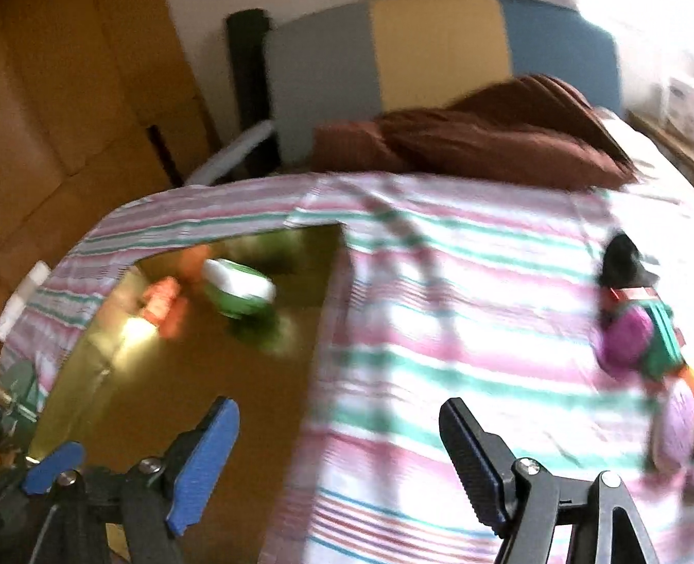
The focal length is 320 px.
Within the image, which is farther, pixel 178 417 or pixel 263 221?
pixel 263 221

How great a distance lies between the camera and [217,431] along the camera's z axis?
8.9 cm

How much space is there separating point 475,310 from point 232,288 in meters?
0.191

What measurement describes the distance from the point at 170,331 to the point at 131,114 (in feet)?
3.565

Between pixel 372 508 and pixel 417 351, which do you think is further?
pixel 417 351

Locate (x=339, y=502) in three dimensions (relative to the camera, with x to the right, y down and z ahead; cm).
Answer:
(-0.4, 12.3, 14.7)

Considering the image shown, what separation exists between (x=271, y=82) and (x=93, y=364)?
98.0 centimetres

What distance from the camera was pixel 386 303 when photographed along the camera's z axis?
0.249 meters

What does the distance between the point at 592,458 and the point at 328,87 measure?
3.344ft

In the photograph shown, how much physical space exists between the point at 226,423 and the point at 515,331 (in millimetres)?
207

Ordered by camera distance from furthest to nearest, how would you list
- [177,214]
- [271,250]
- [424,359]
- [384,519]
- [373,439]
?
[177,214] → [271,250] → [424,359] → [373,439] → [384,519]

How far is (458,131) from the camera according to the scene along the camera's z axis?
1.264ft

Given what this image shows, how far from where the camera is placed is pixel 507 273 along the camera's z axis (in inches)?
10.15

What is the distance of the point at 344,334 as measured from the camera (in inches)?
9.44

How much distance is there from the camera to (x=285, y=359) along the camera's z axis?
23.3 cm

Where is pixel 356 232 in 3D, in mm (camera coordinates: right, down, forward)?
(10, -53, 336)

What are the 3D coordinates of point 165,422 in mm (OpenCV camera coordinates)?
(-149, 111, 208)

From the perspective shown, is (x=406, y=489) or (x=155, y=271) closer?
(x=406, y=489)

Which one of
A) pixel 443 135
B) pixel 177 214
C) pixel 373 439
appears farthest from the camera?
pixel 177 214

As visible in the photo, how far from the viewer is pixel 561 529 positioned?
0.106 m

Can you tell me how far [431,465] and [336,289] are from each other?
123 mm

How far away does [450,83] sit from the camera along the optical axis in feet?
2.365

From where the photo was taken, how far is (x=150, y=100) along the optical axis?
0.927 metres
